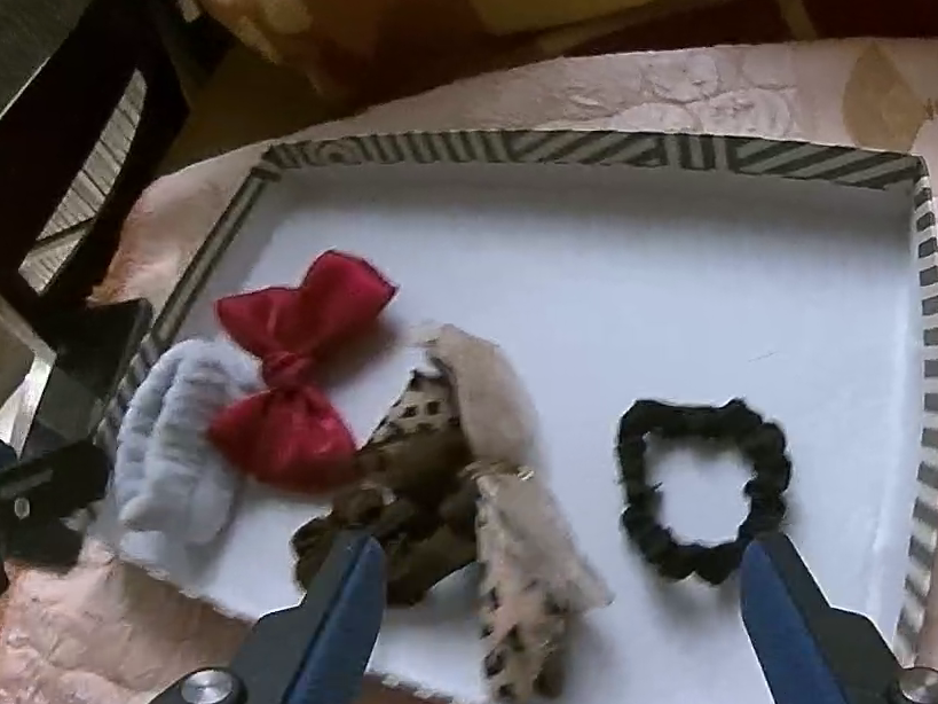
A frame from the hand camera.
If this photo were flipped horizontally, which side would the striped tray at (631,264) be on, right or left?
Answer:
Left.
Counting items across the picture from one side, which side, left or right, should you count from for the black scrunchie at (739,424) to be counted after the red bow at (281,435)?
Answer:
Left.
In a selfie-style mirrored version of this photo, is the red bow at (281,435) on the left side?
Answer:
No.
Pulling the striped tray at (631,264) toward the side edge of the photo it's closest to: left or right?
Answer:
Right.
